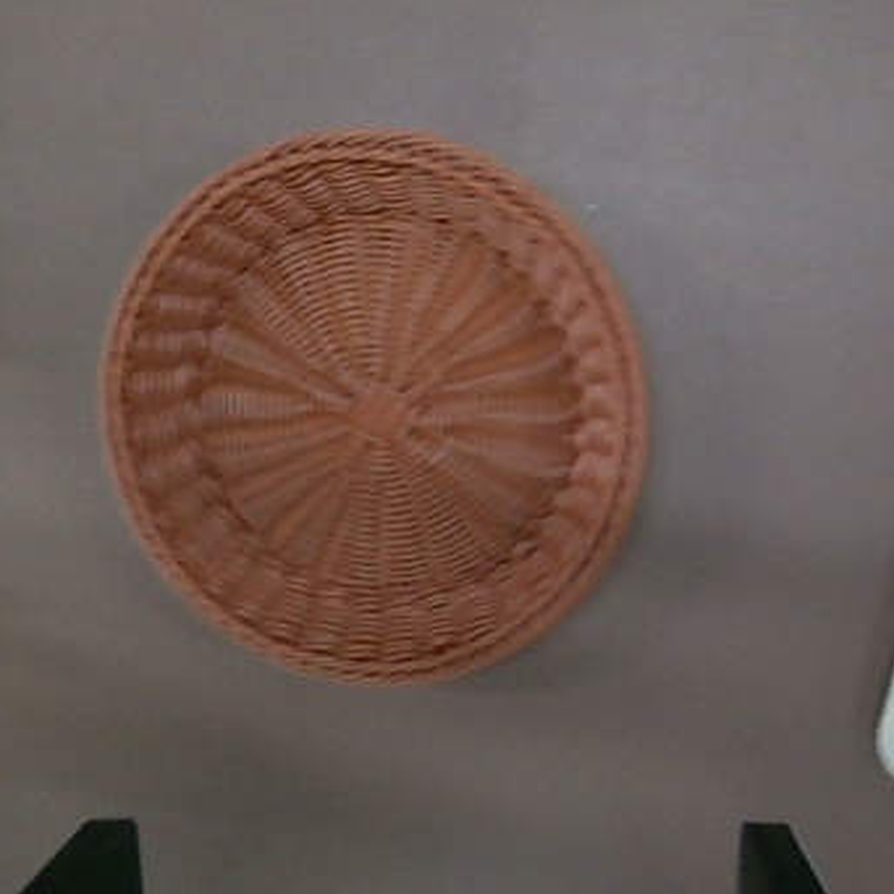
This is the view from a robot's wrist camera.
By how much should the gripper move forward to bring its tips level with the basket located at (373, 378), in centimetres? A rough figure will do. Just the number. 43
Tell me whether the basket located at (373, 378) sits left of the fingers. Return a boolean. True
